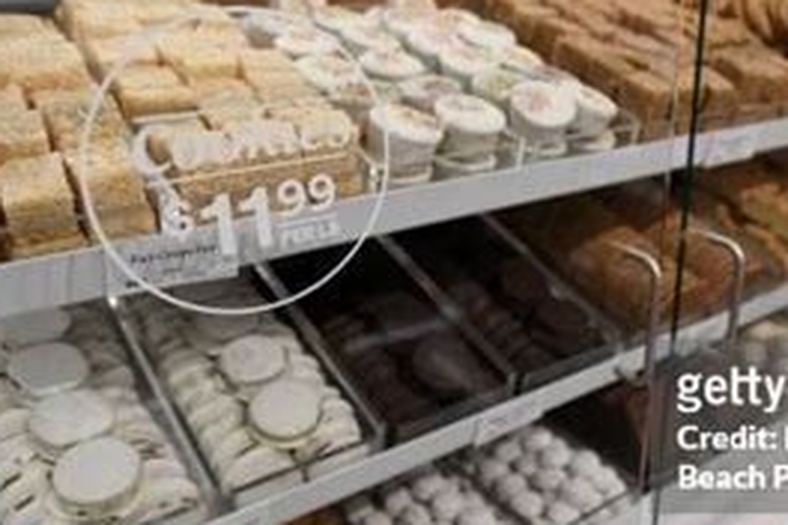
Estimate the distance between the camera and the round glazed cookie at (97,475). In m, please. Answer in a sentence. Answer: Looking through the camera, the round glazed cookie at (97,475) is about 0.641 meters away.
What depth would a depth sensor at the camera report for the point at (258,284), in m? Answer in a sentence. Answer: The point at (258,284) appears at a camera distance of 0.866 meters.
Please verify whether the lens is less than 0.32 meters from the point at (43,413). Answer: No
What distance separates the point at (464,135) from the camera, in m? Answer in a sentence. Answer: The camera is separated from the point at (464,135) by 0.747 meters.
